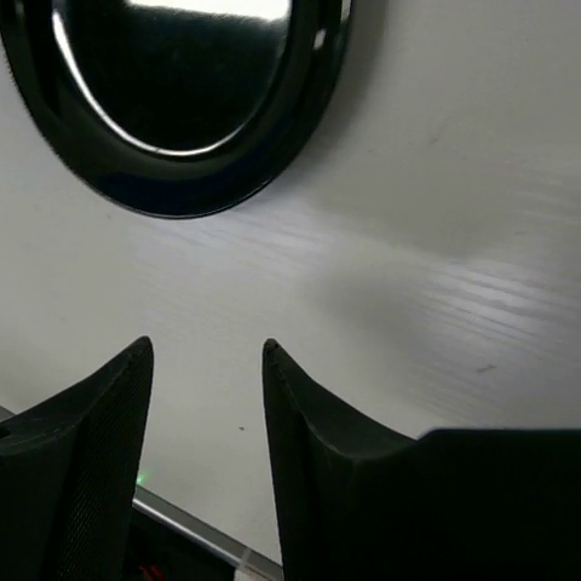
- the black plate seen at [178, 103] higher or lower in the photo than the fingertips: higher
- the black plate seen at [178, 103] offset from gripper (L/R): left 1.3 cm
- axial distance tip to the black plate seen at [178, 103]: 8.9 cm
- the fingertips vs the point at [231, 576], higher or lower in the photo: higher
